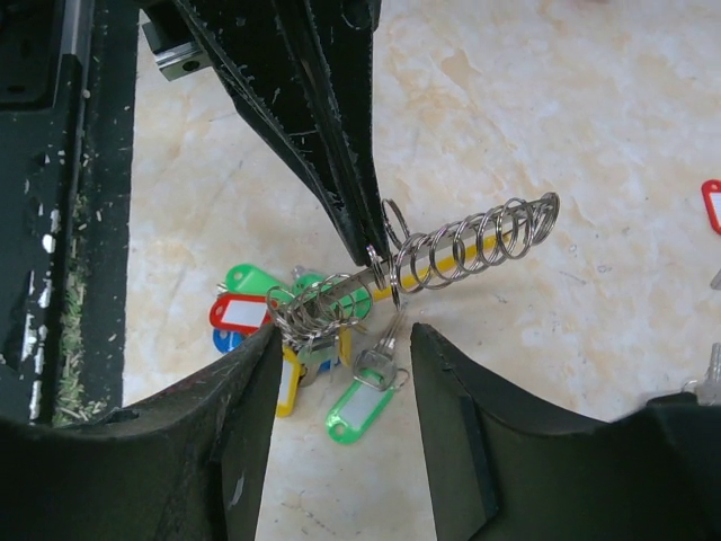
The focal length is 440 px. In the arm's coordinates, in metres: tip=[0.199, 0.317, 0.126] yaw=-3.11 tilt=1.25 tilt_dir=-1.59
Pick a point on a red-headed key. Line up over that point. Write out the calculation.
Red-headed key: at (712, 186)
Where the gripper would land: (324, 381)
Gap right in the picture ≈ 0.294 m
Gap up in the picture ≈ 0.151 m
Picture right, in the arm's axes = (cos(yaw), sin(yaw)) = (cos(-3.11), sin(-3.11)) = (-1.000, -0.032)
Picture up, in the arm's axes = (-sin(yaw), cos(yaw)) = (0.032, -1.000)
Move = gap right × picture right + gap up × picture up = 0.294 × (-1.000, -0.032) + 0.151 × (0.032, -1.000) = (-0.289, -0.160) m
Target = tip + move = (0.199, 0.317) + (-0.289, -0.160) = (-0.090, 0.157) m
Distance to move = √((-0.289)² + (-0.160)²) = 0.330 m
Lined up before the move (within 0.02 m)? 0.330 ≥ 0.02, so no
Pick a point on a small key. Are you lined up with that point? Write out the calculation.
Small key: at (376, 360)
Where the gripper would land: (324, 381)
Gap right in the picture ≈ 0.030 m
Gap up in the picture ≈ 0.013 m
Picture right, in the arm's axes = (cos(yaw), sin(yaw)) = (cos(-3.11), sin(-3.11)) = (-1.000, -0.032)
Picture up, in the arm's axes = (-sin(yaw), cos(yaw)) = (0.032, -1.000)
Move = gap right × picture right + gap up × picture up = 0.030 × (-1.000, -0.032) + 0.013 × (0.032, -1.000) = (-0.030, -0.014) m
Target = tip + move = (0.199, 0.317) + (-0.030, -0.014) = (0.169, 0.303) m
Distance to move = √((-0.030)² + (-0.014)²) = 0.033 m
Lined up (within 0.02 m)? 0.033 ≥ 0.02, so no
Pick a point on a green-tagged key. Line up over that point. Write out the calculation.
Green-tagged key: at (362, 402)
Where the gripper would land: (324, 381)
Gap right in the picture ≈ 0.023 m
Gap up in the picture ≈ -0.012 m
Picture right, in the arm's axes = (cos(yaw), sin(yaw)) = (cos(-3.11), sin(-3.11)) = (-1.000, -0.032)
Picture up, in the arm's axes = (-sin(yaw), cos(yaw)) = (0.032, -1.000)
Move = gap right × picture right + gap up × picture up = 0.023 × (-1.000, -0.032) + (-0.012) × (0.032, -1.000) = (-0.023, 0.011) m
Target = tip + move = (0.199, 0.317) + (-0.023, 0.011) = (0.176, 0.328) m
Distance to move = √((-0.023)² + 0.011²) = 0.025 m
Lined up before the move (within 0.02 m)? 0.025 ≥ 0.02, so no
